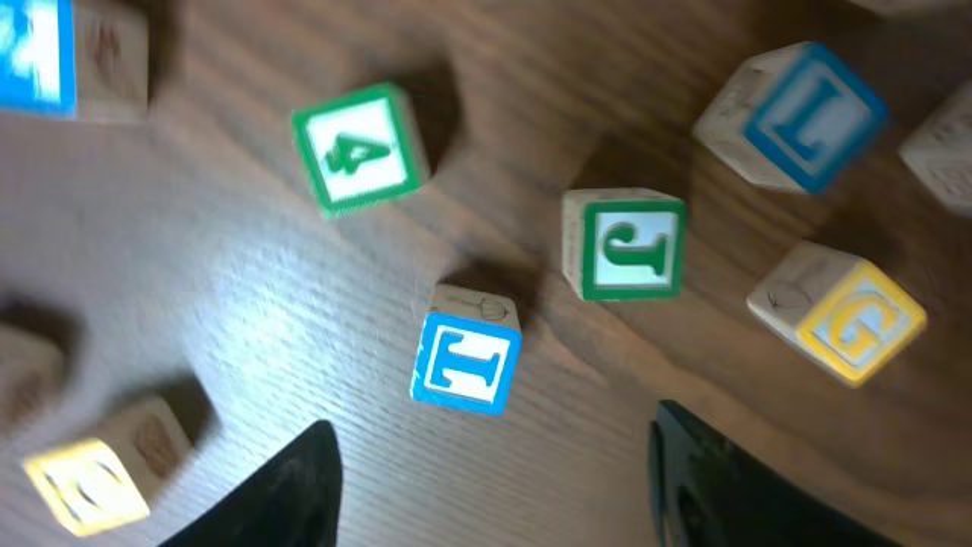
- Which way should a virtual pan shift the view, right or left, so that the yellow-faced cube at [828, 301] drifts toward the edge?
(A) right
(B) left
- (B) left
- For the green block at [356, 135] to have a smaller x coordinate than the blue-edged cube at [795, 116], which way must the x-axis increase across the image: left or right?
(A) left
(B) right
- (B) right
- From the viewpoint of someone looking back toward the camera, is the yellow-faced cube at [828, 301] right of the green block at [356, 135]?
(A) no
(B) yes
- (A) no
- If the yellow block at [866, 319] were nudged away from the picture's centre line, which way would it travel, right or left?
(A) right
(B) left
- (A) right
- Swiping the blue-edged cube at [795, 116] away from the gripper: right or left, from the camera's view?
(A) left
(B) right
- (B) right
